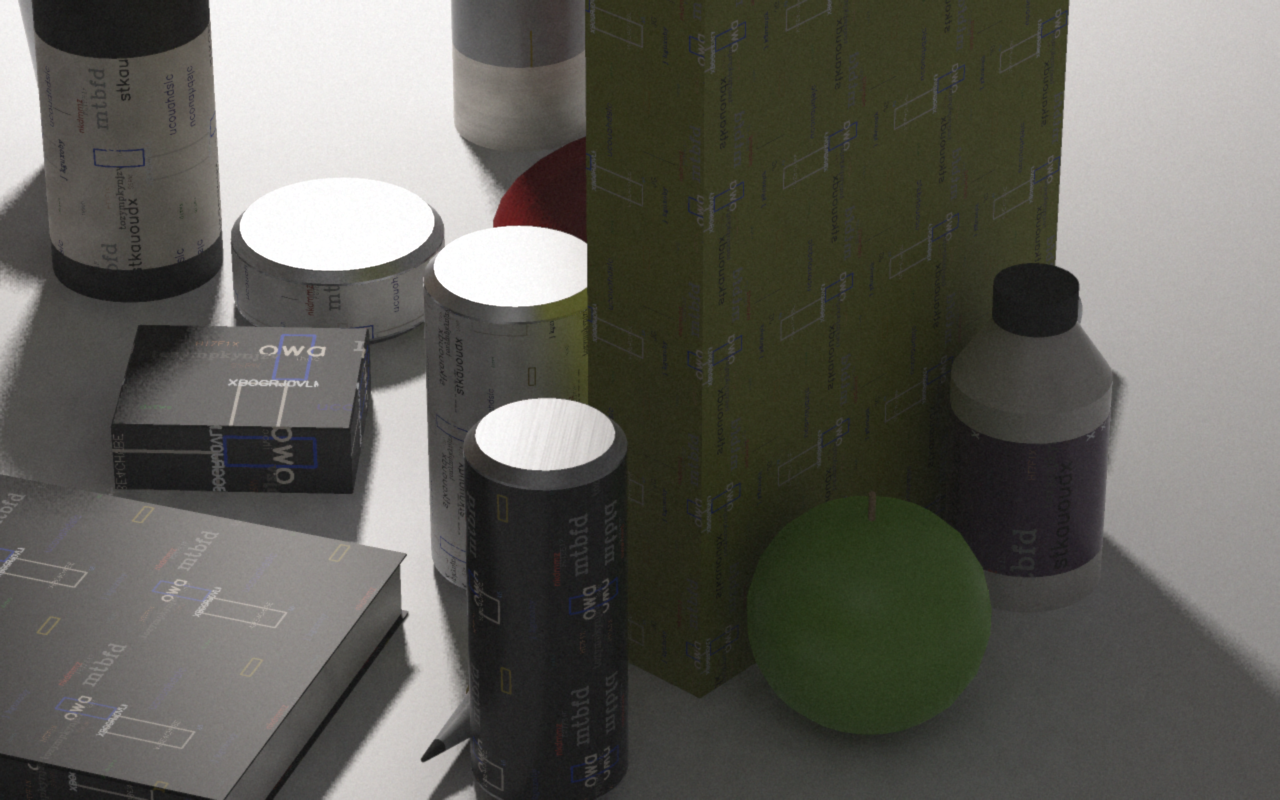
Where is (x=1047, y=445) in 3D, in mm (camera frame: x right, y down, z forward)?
(142, 16, 1544)

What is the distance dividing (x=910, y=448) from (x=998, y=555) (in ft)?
0.16

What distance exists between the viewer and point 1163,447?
1677mm

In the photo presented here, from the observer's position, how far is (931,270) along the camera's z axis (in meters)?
1.55

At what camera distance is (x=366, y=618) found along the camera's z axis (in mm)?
1545

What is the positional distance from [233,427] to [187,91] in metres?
0.17

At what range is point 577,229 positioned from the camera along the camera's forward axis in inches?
71.17

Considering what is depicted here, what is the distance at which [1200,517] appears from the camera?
1635 millimetres

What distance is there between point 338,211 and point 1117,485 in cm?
33.7

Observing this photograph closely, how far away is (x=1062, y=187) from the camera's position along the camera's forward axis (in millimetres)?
1858

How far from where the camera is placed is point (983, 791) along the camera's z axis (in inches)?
58.51

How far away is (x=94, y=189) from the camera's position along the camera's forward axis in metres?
1.75

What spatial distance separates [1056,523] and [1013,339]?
70 mm

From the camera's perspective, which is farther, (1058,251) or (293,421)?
(1058,251)

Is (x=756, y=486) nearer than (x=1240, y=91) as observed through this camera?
Yes

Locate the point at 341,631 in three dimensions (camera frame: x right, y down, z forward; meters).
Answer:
(-0.103, 0.080, 1.524)

